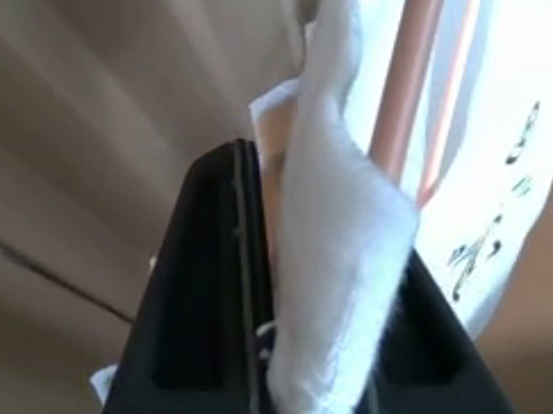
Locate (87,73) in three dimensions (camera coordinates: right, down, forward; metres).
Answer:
(-0.259, -0.183, 0.995)

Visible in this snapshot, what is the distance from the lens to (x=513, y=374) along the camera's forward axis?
1.264 m

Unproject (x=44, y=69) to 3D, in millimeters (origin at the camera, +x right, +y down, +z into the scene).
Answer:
(-285, -169, 888)

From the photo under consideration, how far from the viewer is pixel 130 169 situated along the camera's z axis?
3.724ft

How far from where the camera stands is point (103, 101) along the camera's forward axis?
104.1 centimetres

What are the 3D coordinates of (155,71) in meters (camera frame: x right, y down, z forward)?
(-0.187, -0.210, 1.130)

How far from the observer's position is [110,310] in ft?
4.038

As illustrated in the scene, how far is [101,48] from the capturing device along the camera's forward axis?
1025 millimetres

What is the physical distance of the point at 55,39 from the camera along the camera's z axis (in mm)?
910

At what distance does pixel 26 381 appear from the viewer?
3.750ft

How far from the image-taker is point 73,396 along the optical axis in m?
1.289

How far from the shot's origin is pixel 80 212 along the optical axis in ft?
3.745
